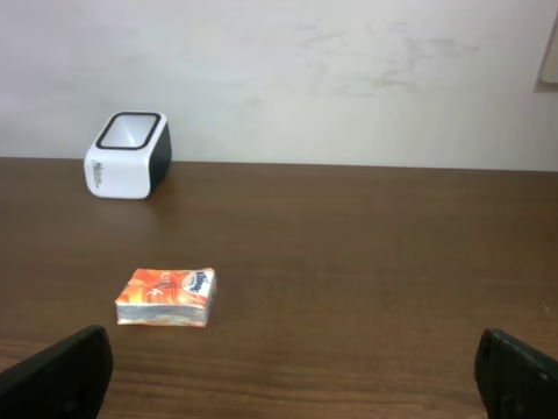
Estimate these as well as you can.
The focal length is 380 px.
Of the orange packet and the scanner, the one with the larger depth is the scanner.
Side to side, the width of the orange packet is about 0.047 metres.
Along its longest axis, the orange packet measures 0.079 metres.
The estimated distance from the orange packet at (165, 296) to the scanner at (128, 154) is 0.256 metres.
